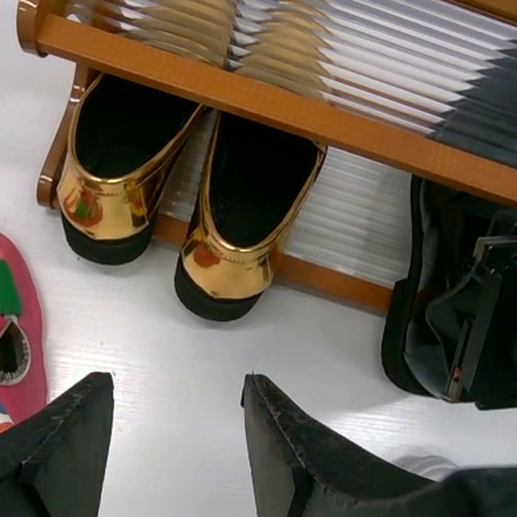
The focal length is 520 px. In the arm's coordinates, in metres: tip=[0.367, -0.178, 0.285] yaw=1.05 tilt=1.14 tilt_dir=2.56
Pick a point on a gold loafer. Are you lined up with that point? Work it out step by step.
Gold loafer: pixel (261, 172)
Going straight down, the gripper lands at: (149, 431)
Offset right in the picture ~ 0.069 m
Offset up in the picture ~ 0.167 m
Picture right, in the arm's axes = (cos(yaw), sin(yaw)) = (cos(1.05), sin(1.05)) = (0.498, 0.867)
Picture up, in the arm's axes = (-sin(yaw), cos(yaw)) = (-0.867, 0.498)
Move = offset right * picture right + offset up * picture up = 0.069 * (0.498, 0.867) + 0.167 * (-0.867, 0.498) = (-0.110, 0.143) m
New position = tip + move = (0.367, -0.178) + (-0.110, 0.143) = (0.257, -0.035) m
Distance to move = sqrt((-0.110)**2 + 0.143**2) = 0.180 m
Lined up (within 0.02 m)? 0.180 >= 0.02, so no
